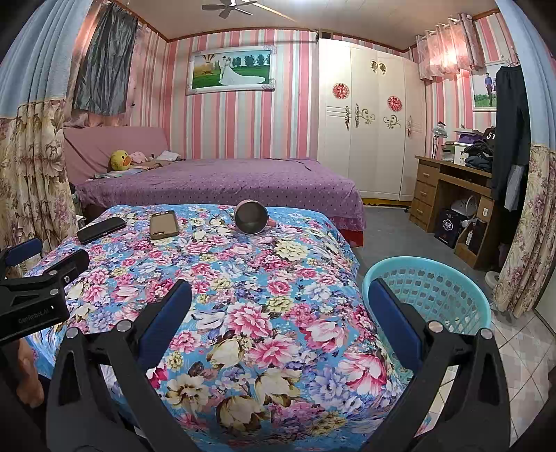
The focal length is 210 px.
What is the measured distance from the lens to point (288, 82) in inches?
104.14

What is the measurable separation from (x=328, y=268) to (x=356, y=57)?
2839 mm

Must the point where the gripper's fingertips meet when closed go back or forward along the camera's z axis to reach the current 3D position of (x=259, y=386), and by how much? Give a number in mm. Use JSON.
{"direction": "forward", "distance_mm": 36}

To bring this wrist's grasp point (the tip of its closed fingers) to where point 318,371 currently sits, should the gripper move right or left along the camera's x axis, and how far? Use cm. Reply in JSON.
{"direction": "right", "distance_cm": 4.1}

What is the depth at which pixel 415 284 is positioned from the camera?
37.7 centimetres

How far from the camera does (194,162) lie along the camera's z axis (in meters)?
2.281

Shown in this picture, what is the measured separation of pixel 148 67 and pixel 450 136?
13.097 ft

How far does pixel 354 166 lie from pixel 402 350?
266.6cm

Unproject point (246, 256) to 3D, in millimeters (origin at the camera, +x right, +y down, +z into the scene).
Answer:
(-58, 67, 397)

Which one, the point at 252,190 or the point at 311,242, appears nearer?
the point at 311,242

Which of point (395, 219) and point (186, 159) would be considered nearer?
point (395, 219)

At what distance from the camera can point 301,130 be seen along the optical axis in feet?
9.517

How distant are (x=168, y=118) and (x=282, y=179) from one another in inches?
106.20

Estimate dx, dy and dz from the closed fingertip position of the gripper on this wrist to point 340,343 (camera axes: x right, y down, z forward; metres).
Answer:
(0.071, 0.104, 0.082)

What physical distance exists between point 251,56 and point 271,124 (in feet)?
3.764

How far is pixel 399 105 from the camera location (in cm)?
217.6

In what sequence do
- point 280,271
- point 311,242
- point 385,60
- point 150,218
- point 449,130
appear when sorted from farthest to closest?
point 385,60 > point 449,130 > point 150,218 > point 311,242 > point 280,271

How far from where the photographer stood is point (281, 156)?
303.2 centimetres

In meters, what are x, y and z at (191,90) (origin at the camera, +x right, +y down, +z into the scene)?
(-1.292, -1.980, 2.627)

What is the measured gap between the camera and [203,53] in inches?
94.90

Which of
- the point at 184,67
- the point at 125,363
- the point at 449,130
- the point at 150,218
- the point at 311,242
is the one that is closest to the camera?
the point at 125,363

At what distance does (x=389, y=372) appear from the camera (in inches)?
6.56

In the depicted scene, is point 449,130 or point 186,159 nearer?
point 449,130

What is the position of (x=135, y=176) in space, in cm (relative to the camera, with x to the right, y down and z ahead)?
(-112.7, -35.5, 141.0)

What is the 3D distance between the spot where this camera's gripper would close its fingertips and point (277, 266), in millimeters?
242

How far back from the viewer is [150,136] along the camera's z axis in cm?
245.8

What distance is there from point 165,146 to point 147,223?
2924 mm
